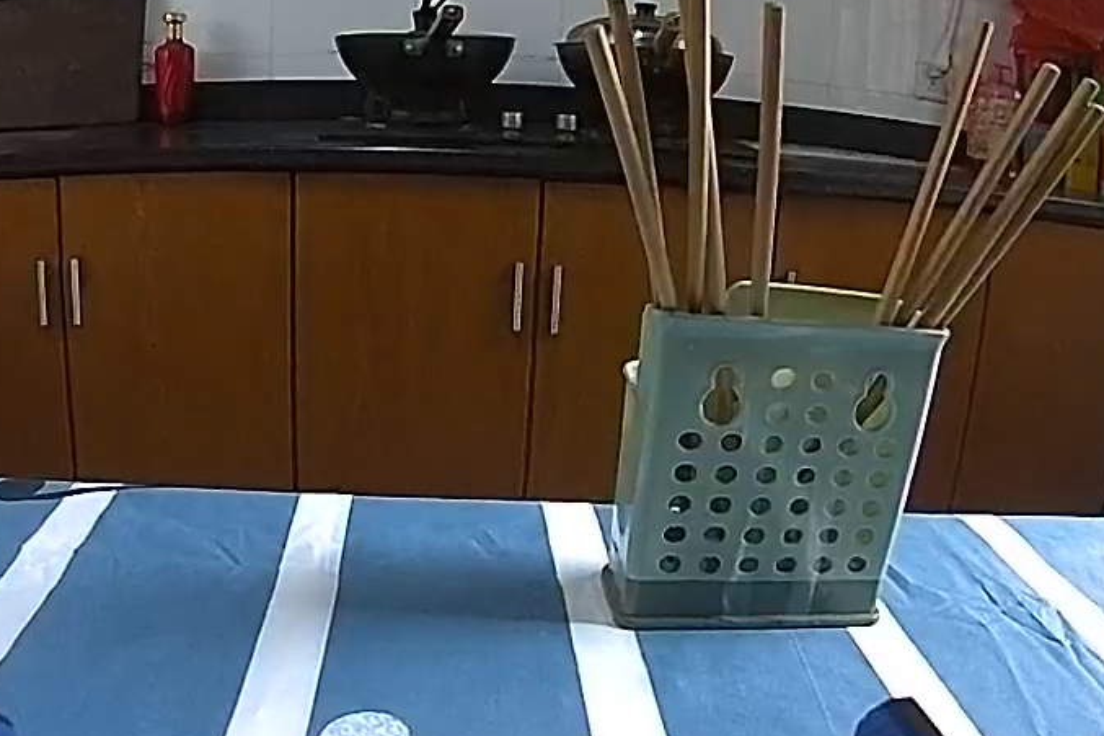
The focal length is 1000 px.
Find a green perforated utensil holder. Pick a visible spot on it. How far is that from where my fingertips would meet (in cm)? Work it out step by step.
Where the fingertips would meet: at (440, 699), depth ≈ 13.1 cm
Green perforated utensil holder: at (767, 438), depth ≈ 40.5 cm
Forward = object depth - fingertip depth = 40.5 - 13.1 = 27.4 cm
Right of the fingertips ≈ 13.6 cm
Down from the fingertips ≈ -3.5 cm
Total distance = √(forward² + right² + down²) = √(27.4² + 13.6² + (-3.5)²) = 30.8 cm
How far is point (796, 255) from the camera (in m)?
1.534
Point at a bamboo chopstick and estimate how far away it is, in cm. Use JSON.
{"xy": [993, 239], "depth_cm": 36.0}
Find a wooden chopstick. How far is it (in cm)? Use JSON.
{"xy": [920, 209], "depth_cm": 36.9}
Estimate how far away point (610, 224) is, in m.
1.518
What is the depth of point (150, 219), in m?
1.503
